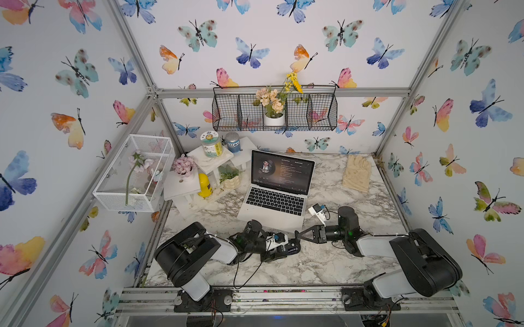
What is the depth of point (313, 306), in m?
0.74
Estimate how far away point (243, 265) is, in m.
0.84
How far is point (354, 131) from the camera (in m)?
1.14
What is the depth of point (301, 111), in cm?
101.0
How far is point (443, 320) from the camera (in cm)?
72.0
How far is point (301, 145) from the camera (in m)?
1.24
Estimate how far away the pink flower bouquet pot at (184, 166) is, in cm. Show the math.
Opposite edges: (177, 173), (192, 158)
Physical size ≈ 8.2 cm
Size in the image = √((192 - 177)² + (173 - 158)²) = 21 px
Focal length ≈ 210 px
Depth = focal length · physical size / size in the image = 210 · 8.2 / 21 = 82.0 cm
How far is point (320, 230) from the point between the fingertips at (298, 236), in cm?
9.5
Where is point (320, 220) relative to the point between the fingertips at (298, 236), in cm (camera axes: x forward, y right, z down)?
-1.3, 8.3, -6.6
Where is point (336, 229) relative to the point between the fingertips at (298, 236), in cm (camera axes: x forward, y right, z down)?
-3.4, 13.4, -3.6
